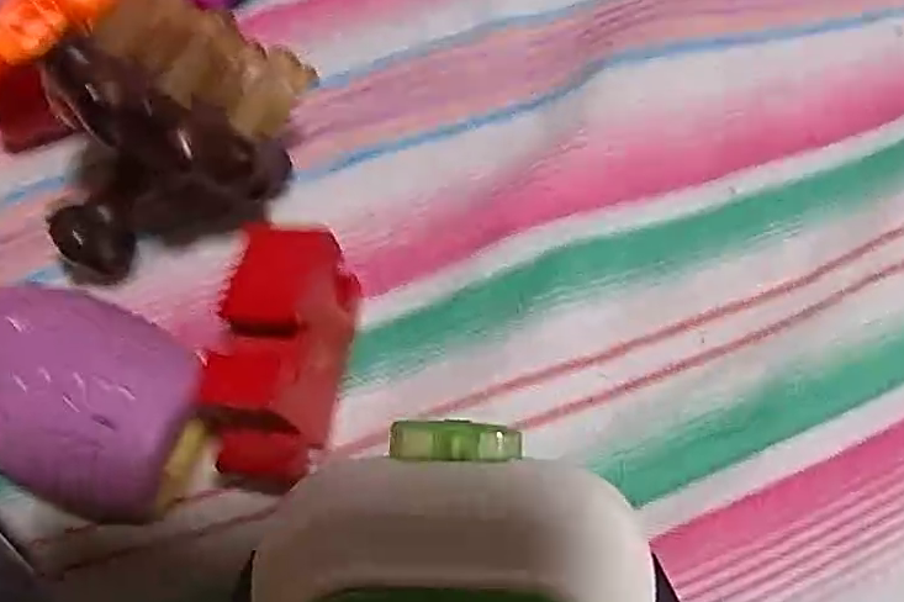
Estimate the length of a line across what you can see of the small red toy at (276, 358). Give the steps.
Physical size ≈ 4.7 cm
Endpoints: (244, 479), (311, 229)
Apparent size = sqrt((311 - 244)^2 + (479 - 229)^2) = 259 px
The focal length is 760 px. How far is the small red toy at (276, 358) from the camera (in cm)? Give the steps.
Depth = focal length * physical size / apparent size = 760 * 4.7 / 259 = 13.8 cm
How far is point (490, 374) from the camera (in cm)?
14.9
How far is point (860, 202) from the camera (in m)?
0.16
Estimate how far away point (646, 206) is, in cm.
16.3
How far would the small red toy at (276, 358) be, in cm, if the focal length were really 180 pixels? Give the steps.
Depth = focal length * physical size / apparent size = 180 * 4.7 / 259 = 3.3 cm
